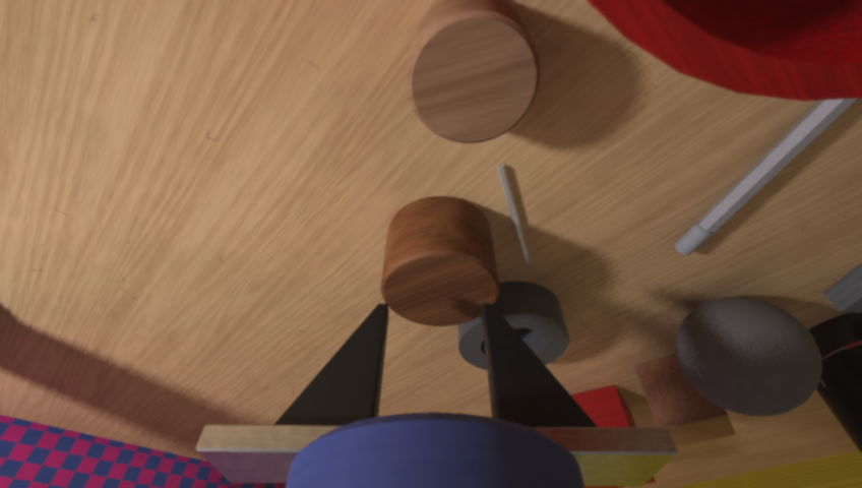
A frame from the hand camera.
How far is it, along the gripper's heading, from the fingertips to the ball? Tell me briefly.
0.7 centimetres or so.
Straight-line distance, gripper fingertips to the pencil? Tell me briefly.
My estimate: 12.4 centimetres.
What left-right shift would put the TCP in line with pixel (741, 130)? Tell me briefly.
Roughly 10.3 centimetres right for pixel (741, 130).
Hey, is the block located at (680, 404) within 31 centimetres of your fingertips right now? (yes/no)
Yes.
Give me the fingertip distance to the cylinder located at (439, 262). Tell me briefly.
The cylinder located at (439, 262) is 1.5 centimetres away.
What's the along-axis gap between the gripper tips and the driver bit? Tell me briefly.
Estimated 4.2 centimetres.
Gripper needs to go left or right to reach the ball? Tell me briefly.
I'd say right.
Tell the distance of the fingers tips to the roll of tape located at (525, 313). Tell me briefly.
Around 6.1 centimetres to the roll of tape.
